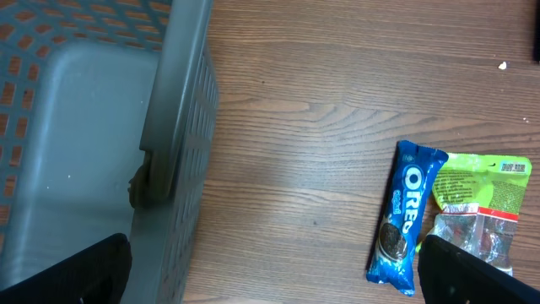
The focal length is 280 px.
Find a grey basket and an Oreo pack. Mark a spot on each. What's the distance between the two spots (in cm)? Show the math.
Grey basket: pixel (110, 88), depth ≈ 38.2 cm
Oreo pack: pixel (420, 160), depth ≈ 36.4 cm
Gap across the image ≈ 43.8 cm
Depth gap = 38.2 − 36.4 = 1.8 cm
Total distance = √(gap across the image² + depth gap²) = √(43.8² + 1.8²) = 43.8 cm
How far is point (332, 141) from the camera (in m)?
0.39
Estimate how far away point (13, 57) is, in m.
0.32
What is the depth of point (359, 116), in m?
0.40
